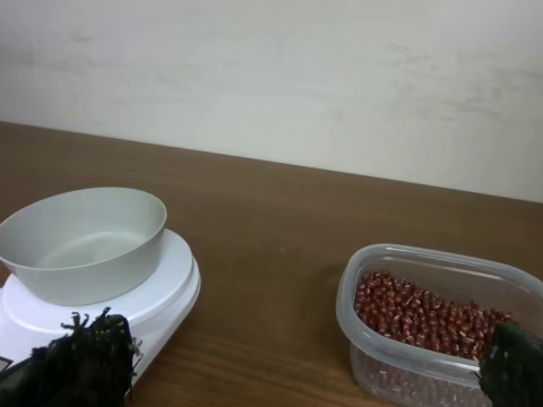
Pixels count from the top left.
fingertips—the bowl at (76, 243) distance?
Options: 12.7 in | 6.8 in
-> 12.7 in
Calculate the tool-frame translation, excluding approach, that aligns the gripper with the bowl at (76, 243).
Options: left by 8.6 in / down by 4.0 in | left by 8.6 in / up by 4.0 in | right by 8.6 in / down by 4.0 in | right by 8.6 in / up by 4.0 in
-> left by 8.6 in / down by 4.0 in
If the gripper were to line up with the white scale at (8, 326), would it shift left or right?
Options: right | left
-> left
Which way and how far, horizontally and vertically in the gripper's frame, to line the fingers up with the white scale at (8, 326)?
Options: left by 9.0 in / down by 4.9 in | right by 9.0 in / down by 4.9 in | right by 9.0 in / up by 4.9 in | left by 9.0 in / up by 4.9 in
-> left by 9.0 in / down by 4.9 in
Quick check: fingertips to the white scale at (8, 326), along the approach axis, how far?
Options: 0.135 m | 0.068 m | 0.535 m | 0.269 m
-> 0.135 m
